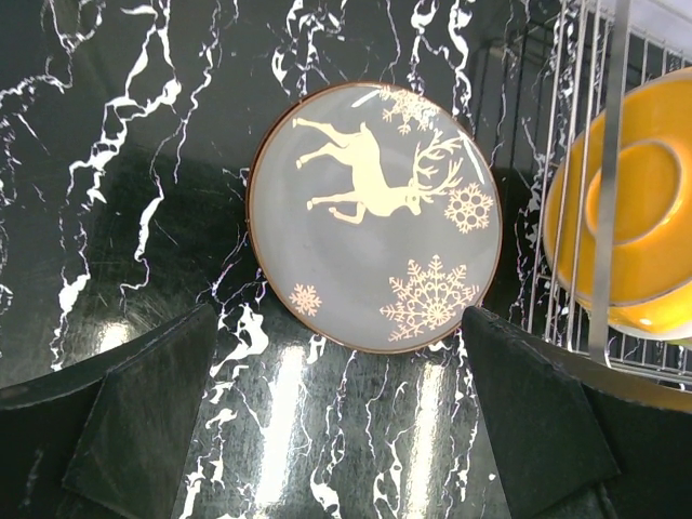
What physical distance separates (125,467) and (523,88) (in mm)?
468

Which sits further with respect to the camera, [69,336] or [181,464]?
[69,336]

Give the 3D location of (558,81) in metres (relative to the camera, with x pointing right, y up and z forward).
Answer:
(0.226, 0.195, 0.446)

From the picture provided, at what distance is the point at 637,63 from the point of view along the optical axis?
48.8 centimetres

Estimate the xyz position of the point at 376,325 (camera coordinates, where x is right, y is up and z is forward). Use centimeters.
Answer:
(2.2, -4.8, 32.5)

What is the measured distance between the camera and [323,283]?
0.318 metres

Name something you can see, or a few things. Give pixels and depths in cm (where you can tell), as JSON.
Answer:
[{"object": "deer plate", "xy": [374, 214], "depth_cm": 34.3}, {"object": "rack", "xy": [575, 130]}]

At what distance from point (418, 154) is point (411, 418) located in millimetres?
226

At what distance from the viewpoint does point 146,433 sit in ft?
0.317

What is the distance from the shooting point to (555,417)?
8.7 centimetres

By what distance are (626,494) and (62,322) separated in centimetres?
31.9

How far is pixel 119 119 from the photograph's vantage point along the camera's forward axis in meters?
0.303

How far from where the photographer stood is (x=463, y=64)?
0.407 meters

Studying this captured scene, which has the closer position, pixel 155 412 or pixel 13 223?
pixel 155 412

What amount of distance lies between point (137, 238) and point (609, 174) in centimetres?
34.8

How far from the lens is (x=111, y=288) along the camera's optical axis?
11.53 inches

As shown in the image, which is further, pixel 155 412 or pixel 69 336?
pixel 69 336

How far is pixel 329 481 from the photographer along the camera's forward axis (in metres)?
0.332
